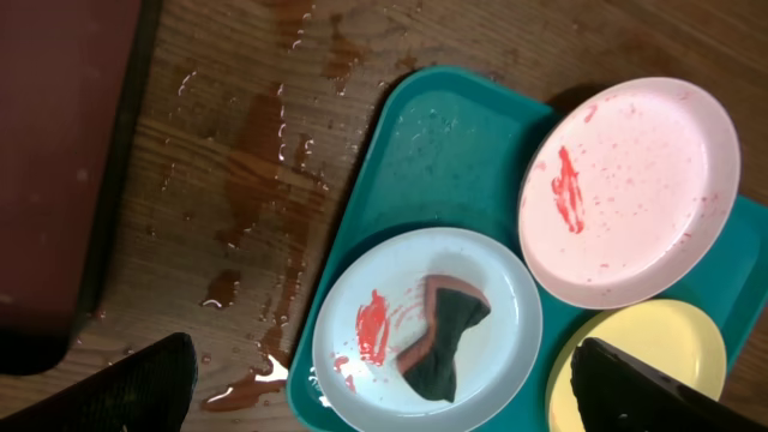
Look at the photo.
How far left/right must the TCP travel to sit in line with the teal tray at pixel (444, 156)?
4.6 cm right
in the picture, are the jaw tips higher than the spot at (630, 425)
yes
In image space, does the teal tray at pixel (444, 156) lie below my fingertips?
no
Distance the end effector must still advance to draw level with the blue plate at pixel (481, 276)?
19.6 cm
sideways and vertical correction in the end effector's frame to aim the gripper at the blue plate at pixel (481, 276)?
8.0 cm right, 11.3 cm down
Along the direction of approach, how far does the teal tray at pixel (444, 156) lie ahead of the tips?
21.6 cm
